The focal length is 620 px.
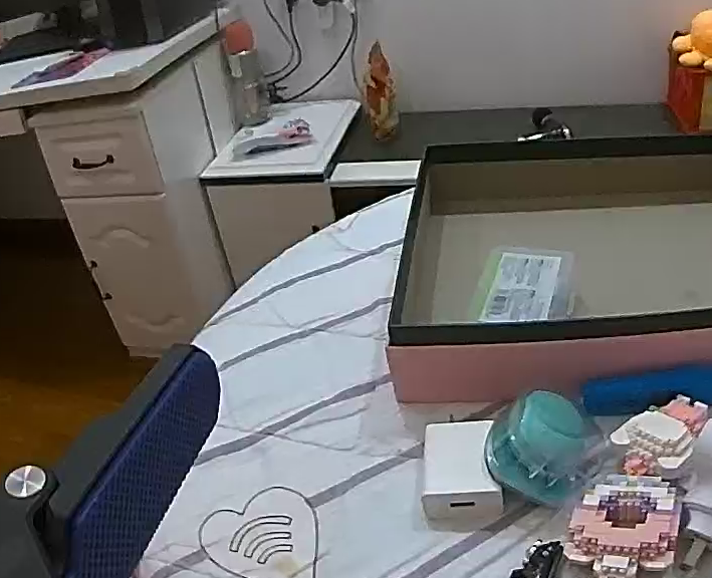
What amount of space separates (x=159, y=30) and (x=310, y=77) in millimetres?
451

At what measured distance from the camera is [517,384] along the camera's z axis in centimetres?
34.7

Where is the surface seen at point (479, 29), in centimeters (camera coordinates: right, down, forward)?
(28.9, -62.1, 137.5)

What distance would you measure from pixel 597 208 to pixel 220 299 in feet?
3.62

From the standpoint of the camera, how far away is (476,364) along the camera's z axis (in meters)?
0.34

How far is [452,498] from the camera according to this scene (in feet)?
0.95

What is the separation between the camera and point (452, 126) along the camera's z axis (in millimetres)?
1414

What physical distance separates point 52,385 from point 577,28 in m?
1.62

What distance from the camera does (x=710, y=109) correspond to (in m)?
1.17

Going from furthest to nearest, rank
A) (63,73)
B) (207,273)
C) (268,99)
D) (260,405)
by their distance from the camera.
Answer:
1. (268,99)
2. (207,273)
3. (63,73)
4. (260,405)

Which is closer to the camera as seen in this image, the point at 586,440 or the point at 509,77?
the point at 586,440

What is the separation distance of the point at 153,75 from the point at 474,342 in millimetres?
1027

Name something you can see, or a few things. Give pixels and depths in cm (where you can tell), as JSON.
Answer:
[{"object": "white charger block", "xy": [459, 474], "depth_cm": 29.8}, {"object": "green label", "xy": [529, 285], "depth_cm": 38.1}, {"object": "blue roll", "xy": [650, 388], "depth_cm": 31.9}, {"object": "teal clear-lidded case", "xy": [544, 444]}, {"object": "pink brick-built toy", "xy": [625, 524], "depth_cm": 25.5}]

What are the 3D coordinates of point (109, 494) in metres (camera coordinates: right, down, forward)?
(-0.035, 0.030, 0.079)

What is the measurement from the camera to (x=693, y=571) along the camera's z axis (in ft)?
0.79

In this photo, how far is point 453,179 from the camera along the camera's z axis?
52.4cm

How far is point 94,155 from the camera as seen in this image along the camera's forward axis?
1.17 metres

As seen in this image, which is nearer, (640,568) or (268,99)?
(640,568)
